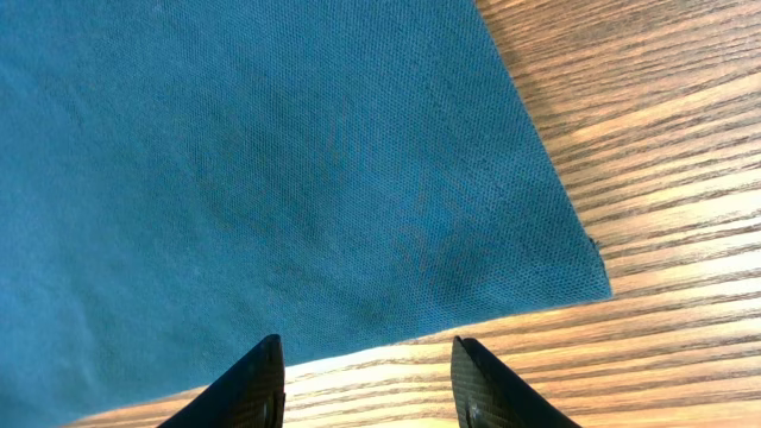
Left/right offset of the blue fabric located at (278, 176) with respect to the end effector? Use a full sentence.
Seen from the wrist camera, the blue fabric located at (278, 176) is offset from the fingertips by 3.7 centimetres left.
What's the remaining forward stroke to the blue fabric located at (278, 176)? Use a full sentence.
Looking down the gripper's axis, the fingertips are behind the blue fabric located at (278, 176) by 6.6 centimetres.
